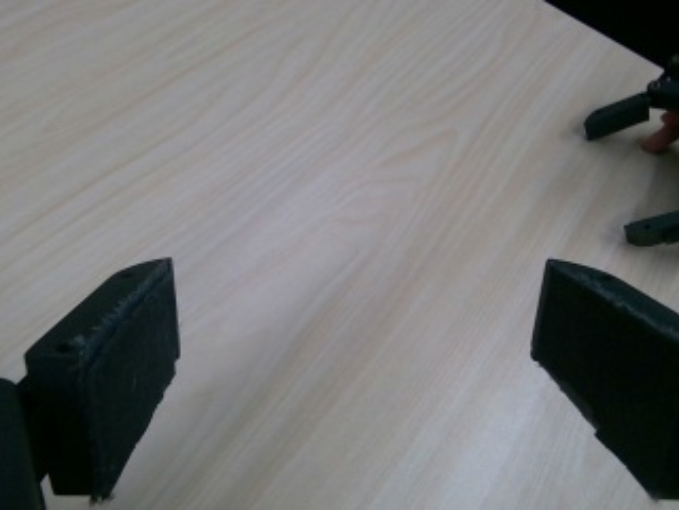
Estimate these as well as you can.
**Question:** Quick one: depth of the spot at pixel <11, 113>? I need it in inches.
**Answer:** 10.7

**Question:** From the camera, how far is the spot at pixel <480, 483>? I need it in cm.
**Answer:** 22.3

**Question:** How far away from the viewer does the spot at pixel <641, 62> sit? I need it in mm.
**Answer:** 421

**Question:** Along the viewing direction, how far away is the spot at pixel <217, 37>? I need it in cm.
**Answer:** 33.8

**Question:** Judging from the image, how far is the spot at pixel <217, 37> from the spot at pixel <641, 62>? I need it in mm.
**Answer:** 369

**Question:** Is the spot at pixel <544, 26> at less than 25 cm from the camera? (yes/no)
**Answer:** no

